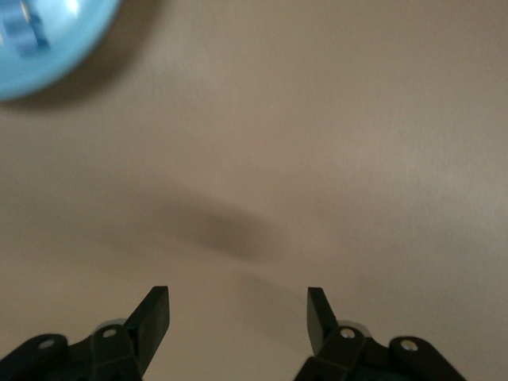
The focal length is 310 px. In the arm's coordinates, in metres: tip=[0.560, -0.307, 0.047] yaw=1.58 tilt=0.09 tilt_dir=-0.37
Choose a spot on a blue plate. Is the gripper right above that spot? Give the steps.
Blue plate: pixel (46, 35)
Spot straight below the gripper: (244, 270)
Error right in the picture ≈ -0.113 m
Error up in the picture ≈ 0.154 m
Picture right, in the arm's axes = (cos(yaw), sin(yaw)) = (cos(1.58), sin(1.58)) = (-0.009, 1.000)
Picture up, in the arm's axes = (-sin(yaw), cos(yaw)) = (-1.000, -0.009)
Move = error right * picture right + error up * picture up = -0.113 * (-0.009, 1.000) + 0.154 * (-1.000, -0.009) = (-0.153, -0.114) m
Target = tip + move = (0.560, -0.307) + (-0.153, -0.114) = (0.407, -0.421) m
Length of the move = sqrt((-0.153)^2 + (-0.114)^2) = 0.191 m
Lined up (within 0.02 m)? 0.191 >= 0.02, so no
